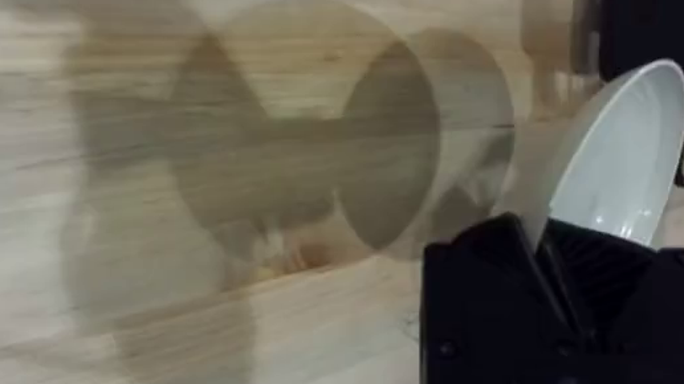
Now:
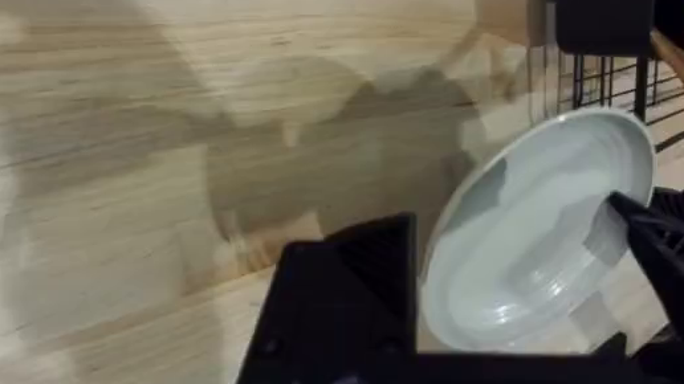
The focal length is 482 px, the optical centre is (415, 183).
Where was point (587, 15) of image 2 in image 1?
[632, 46]
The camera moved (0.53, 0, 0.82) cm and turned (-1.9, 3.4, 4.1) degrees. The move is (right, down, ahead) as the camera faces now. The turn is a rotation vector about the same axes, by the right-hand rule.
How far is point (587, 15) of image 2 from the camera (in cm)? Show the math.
Match in image 1: (632, 46)
Lens distortion: small
Corrected for the turn = (632, 46) rotated by (1.9, -3.4, -4.1) degrees = (590, 18)
Disparity in x = 590 - 587 = 3 px, too small to triangulate
Estimated depth ~ 40.2 cm
